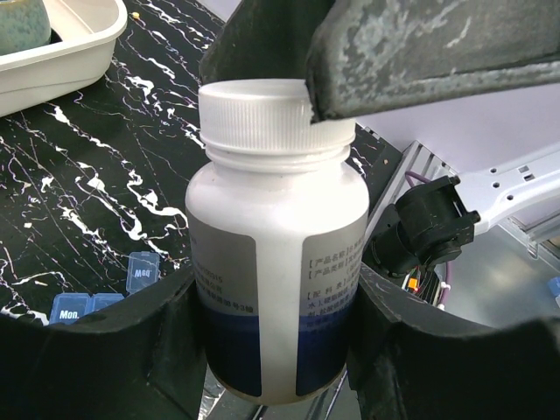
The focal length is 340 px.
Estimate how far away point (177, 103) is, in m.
0.500
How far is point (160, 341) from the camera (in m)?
0.077
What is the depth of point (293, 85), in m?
0.074
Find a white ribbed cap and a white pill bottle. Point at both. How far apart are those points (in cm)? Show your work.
White ribbed cap: at (261, 115), depth ≈ 6.9 cm
White pill bottle: at (276, 205), depth ≈ 7.5 cm
Difference in the image plane ≈ 1.8 cm
Depth difference = 7.5 - 6.9 = 0.6 cm
Distance = sqrt(difference in the image plane^2 + depth difference^2) = sqrt(1.8^2 + 0.6^2) = 1.9 cm
